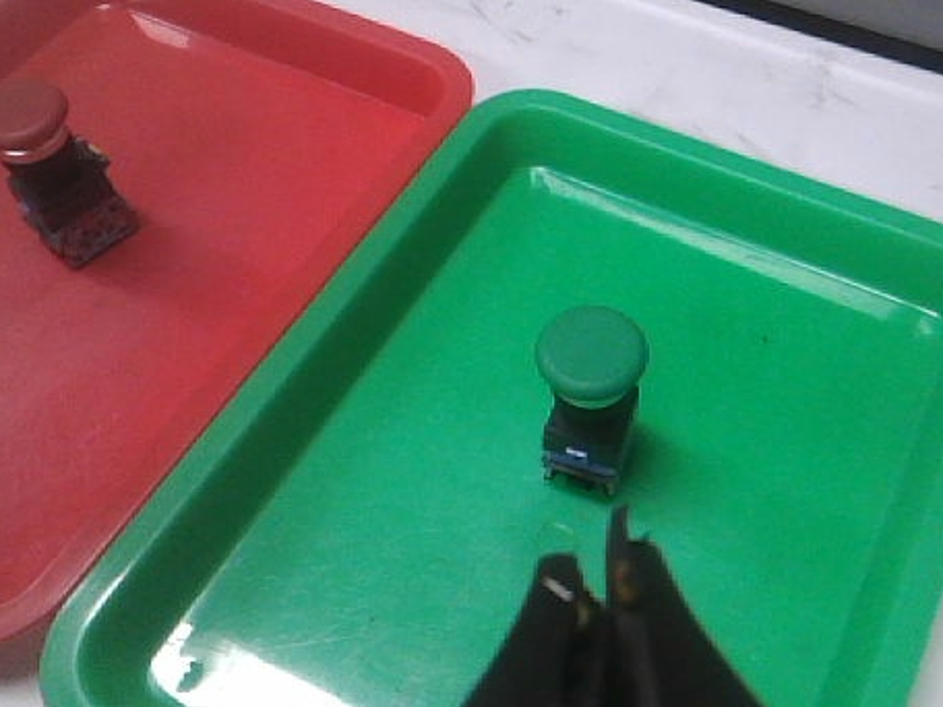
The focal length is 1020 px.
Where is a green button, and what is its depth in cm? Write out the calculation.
Pixel: (592, 354)
Edges: (554, 391), (627, 318)
Size in the image = √((627 − 554)² + (391 − 318)²) = 103 px
Real size ≈ 3.7 cm
Depth = focal length × real size / size in the image = 1020 × 3.7 / 103 = 36.6 cm
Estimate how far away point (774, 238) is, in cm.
45.8
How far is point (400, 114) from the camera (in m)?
0.507
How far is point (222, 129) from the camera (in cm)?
50.1
